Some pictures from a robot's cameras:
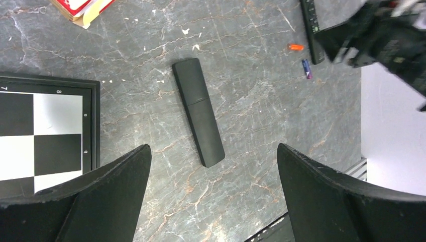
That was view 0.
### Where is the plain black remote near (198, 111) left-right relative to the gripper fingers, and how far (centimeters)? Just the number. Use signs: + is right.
-2.1

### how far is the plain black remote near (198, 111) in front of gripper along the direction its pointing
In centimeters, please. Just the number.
11.7

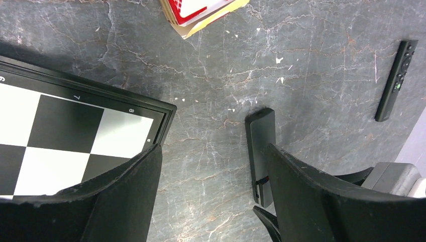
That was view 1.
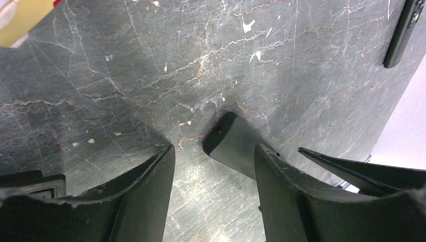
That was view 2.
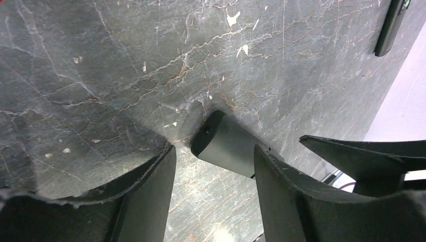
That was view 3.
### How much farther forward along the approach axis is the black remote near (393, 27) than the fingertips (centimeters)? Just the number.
22.0

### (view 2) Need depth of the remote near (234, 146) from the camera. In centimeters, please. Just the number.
17.2

